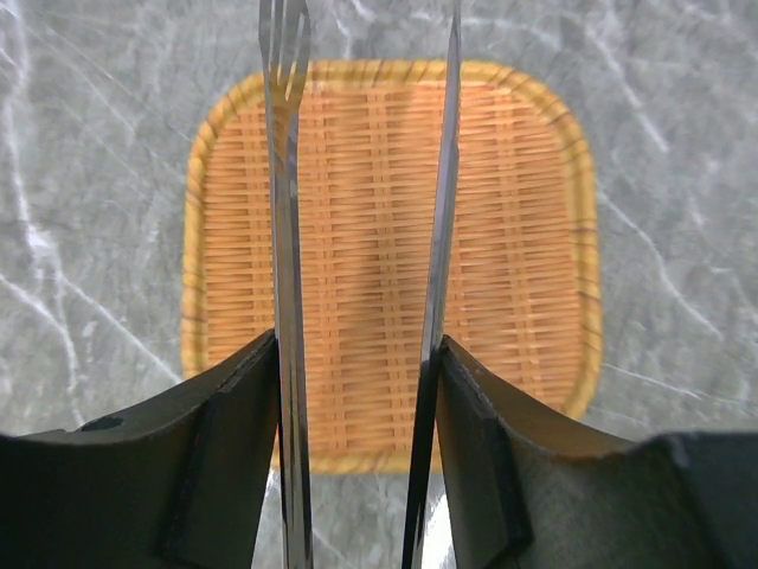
### What direction, left or right, puts the gripper in line with the woven orange tray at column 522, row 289?
(A) left
(B) right
B

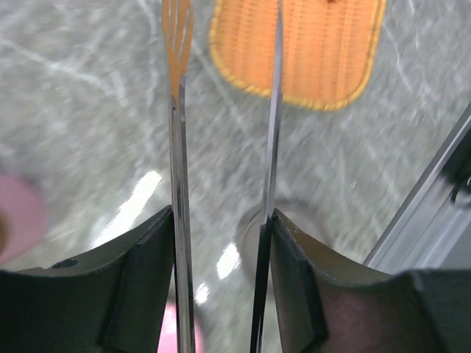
### What direction, left or right, puts the gripper in line with the woven orange tray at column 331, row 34?
(A) left
(B) right
B

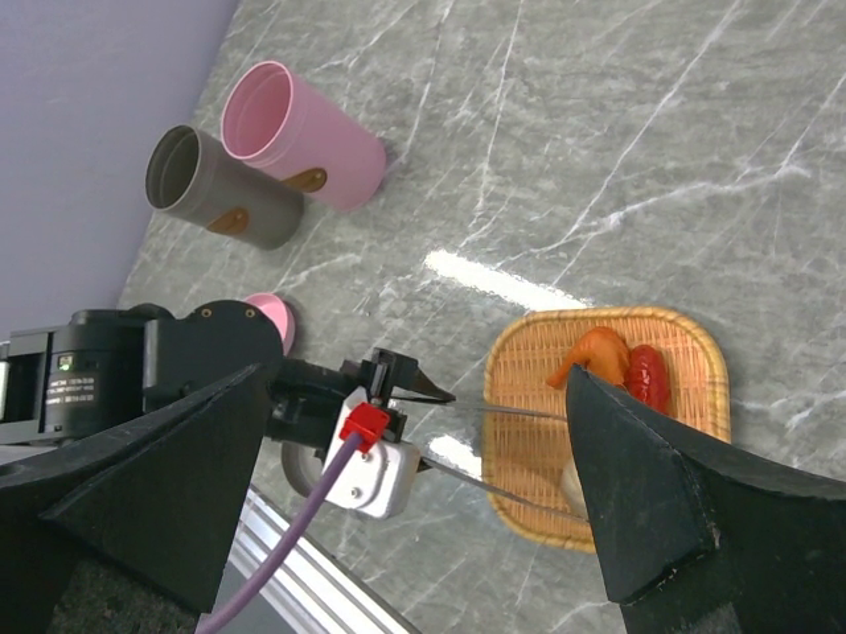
### What direction, left or right, puts the gripper in line with the pink cup at column 283, row 128?
(A) right
(B) left
B

